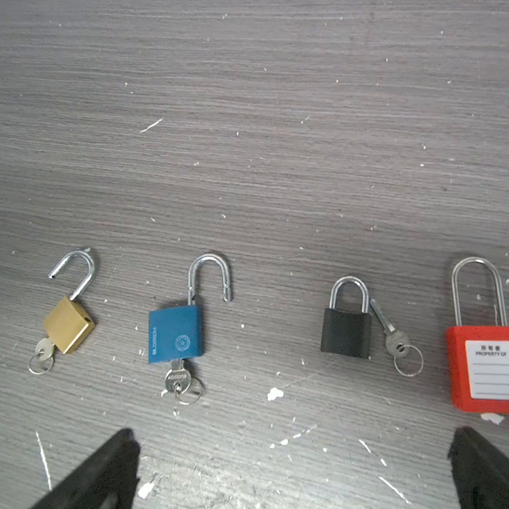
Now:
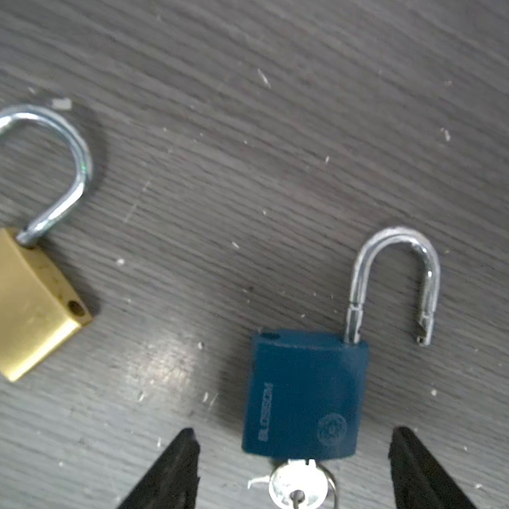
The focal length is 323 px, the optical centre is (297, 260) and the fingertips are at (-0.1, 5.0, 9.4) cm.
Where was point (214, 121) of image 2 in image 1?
[136, 239]
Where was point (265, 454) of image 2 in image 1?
[156, 360]
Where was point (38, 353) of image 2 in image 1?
[74, 339]
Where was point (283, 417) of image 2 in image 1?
[161, 340]
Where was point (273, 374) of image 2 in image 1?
[155, 323]
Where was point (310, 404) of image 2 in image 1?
[172, 332]
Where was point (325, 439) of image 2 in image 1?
[180, 348]
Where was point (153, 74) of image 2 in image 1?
[116, 230]
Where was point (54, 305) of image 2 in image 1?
[80, 318]
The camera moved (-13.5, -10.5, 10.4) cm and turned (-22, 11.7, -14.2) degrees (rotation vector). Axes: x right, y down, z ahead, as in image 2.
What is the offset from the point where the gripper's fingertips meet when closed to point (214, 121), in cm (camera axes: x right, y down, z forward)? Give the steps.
Match in image 1: (136, 239)
Lens distortion: small
Corrected for the turn = (136, 239) rotated by (22, -11.7, 14.2) degrees = (42, 27)
Disparity in x = 42 - 214 = -172 px
Pixels from centre = 42 - 297 = -255 px
Depth = (focal length * move right - pixels from centre * move ahead) / disparity = (323 * (-13.5) - (-255) * 10.4) / (-172) = (-4360.5 - (-2652)) / (-172) = -1708.5 / (-172) = 9.9 cm
Right of the camera: about -2.6 cm
Down from the camera: about -4.0 cm
Offset = (right, down, depth) - fingertips = (-2.6, -4.0, 9.9) - (-0.1, 5.0, 9.4) = (-2.5, -9.0, 0.5) cm
Between the fingers? no
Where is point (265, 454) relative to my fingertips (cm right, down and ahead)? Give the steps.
Match in image 1: (156, 360)
Lens distortion: small
Corrected for the turn = (156, 360) rotated by (22, -11.7, 14.2) degrees = (66, 188)
Disparity in y = 188 - 454 = -266 px
Pixels from centre = 188 - 260 = -72 px
Depth = (focal length * move down - pixels from centre * move ahead) / disparity = (323 * (-10.5) - (-72) * 10.4) / (-266) = (-3391.5 - (-748.8)) / (-266) = -2642.7 / (-266) = 9.9 cm
Right of the camera: about -1.0 cm
Down from the camera: about 5.6 cm
Offset = (right, down, depth) - fingertips = (-1.0, 5.6, 9.9) - (-0.1, 5.0, 9.4) = (-0.9, 0.6, 0.5) cm
Between the fingers? yes
